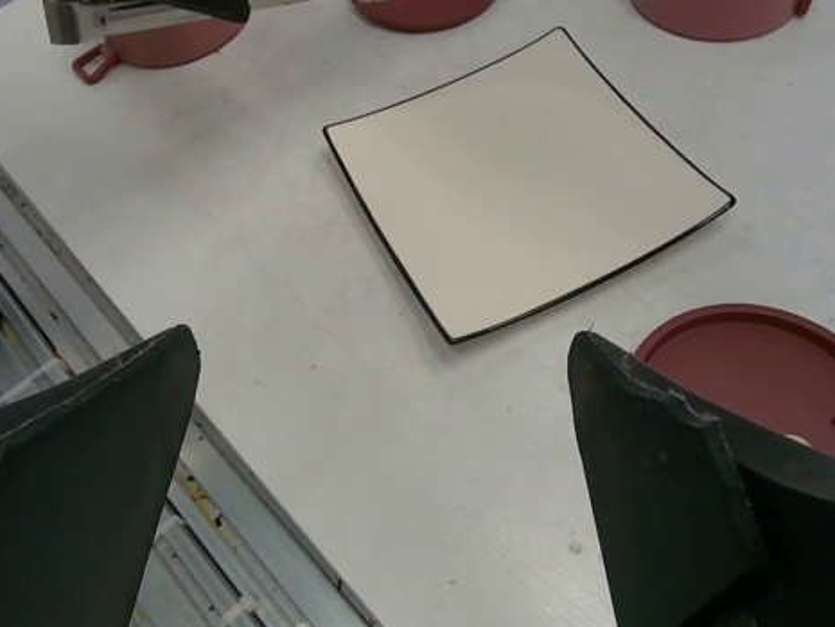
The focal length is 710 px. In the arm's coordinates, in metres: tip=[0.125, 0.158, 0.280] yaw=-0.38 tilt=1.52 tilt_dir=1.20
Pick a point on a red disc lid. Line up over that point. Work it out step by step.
Red disc lid: at (774, 367)
Spot straight below the gripper: (459, 604)
Offset right in the picture ≈ 0.189 m
Offset up in the picture ≈ 0.124 m
Picture right, in the arm's axes = (cos(yaw), sin(yaw)) = (cos(-0.38), sin(-0.38)) = (0.929, -0.371)
Picture up, in the arm's axes = (-sin(yaw), cos(yaw)) = (0.371, 0.929)
Move = offset right × picture right + offset up × picture up = 0.189 × (0.929, -0.371) + 0.124 × (0.371, 0.929) = (0.222, 0.045) m
Goal = tip + move = (0.125, 0.158) + (0.222, 0.045) = (0.347, 0.203) m
Distance to move = √(0.222² + 0.045²) = 0.227 m
Already lined up (within 0.02 m)? 0.227 ≥ 0.02, so no
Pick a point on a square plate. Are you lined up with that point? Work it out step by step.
Square plate: at (514, 185)
Spot straight below the gripper: (459, 604)
Offset right in the picture ≈ 0.049 m
Offset up in the picture ≈ 0.274 m
Picture right, in the arm's axes = (cos(yaw), sin(yaw)) = (cos(-0.38), sin(-0.38)) = (0.929, -0.371)
Picture up, in the arm's axes = (-sin(yaw), cos(yaw)) = (0.371, 0.929)
Move = offset right × picture right + offset up × picture up = 0.049 × (0.929, -0.371) + 0.274 × (0.371, 0.929) = (0.147, 0.236) m
Goal = tip + move = (0.125, 0.158) + (0.147, 0.236) = (0.272, 0.394) m
Distance to move = √(0.147² + 0.236²) = 0.278 m
Lined up (within 0.02 m)? 0.278 ≥ 0.02, so no
